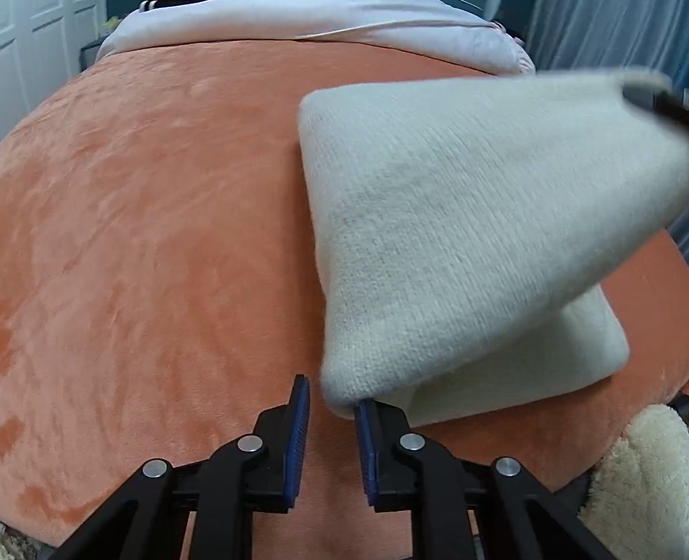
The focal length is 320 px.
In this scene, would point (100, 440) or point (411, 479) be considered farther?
point (100, 440)

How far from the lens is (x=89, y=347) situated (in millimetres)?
147

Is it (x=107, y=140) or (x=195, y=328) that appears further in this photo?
(x=107, y=140)

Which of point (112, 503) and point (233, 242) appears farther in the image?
point (233, 242)

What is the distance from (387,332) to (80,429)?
17.4cm

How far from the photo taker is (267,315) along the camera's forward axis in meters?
0.189

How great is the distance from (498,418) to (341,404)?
13.8cm

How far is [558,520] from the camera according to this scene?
0.042 meters

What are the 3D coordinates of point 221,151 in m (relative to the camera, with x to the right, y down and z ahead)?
(-0.125, -0.134, 0.291)

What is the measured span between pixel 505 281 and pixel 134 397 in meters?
0.187

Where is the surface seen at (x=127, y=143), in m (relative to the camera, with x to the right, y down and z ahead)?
(-0.252, -0.167, 0.286)

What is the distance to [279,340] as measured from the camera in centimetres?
18.1

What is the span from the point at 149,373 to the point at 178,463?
54 mm

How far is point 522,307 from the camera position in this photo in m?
0.101

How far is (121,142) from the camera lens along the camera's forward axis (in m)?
0.286

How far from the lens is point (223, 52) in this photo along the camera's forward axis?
1.905 ft

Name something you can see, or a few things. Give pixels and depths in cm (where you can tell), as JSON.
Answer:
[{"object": "orange bedspread", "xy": [125, 255], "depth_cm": 19.4}, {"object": "fluffy cream rug", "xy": [640, 507]}, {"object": "cream knitted garment", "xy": [460, 245]}]

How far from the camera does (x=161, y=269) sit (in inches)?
7.60
